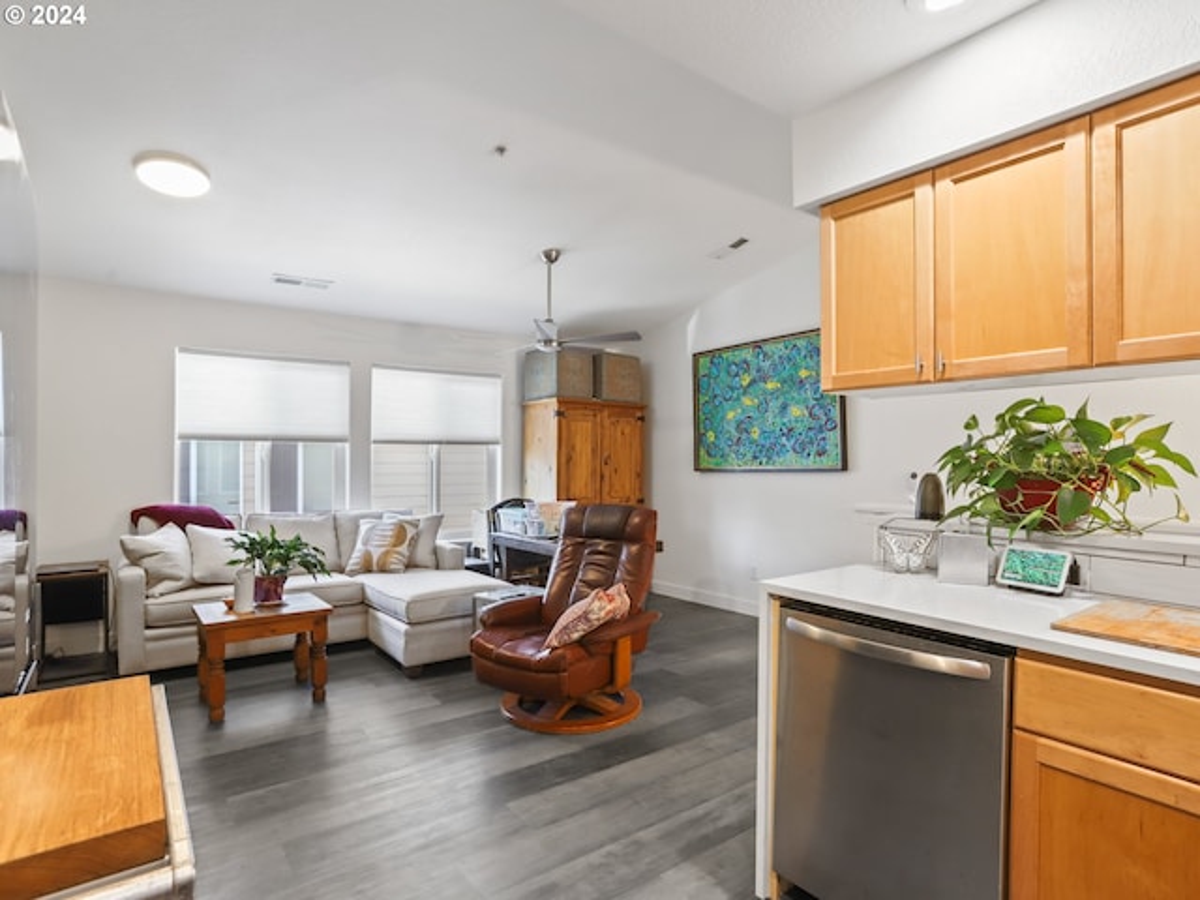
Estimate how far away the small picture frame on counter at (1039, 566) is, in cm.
184.2
